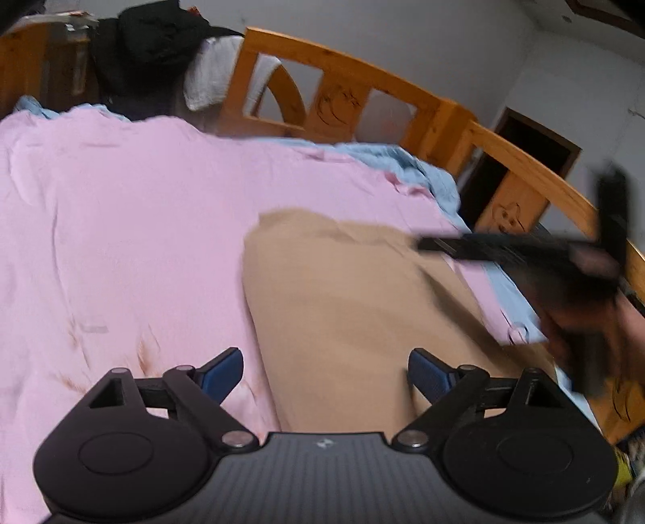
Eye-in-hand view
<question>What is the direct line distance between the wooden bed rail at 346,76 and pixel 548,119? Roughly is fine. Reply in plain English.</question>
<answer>Around 2639 mm.</answer>
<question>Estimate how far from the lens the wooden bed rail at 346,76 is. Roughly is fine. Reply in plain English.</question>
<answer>About 556 mm from the camera.</answer>
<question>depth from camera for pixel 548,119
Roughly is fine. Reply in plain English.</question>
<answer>Approximately 1928 mm.</answer>
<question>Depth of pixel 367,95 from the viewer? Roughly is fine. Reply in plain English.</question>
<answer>The camera is 601 mm from pixel 367,95.</answer>
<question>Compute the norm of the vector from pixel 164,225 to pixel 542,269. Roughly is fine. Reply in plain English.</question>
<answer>Looks like 352 mm.</answer>
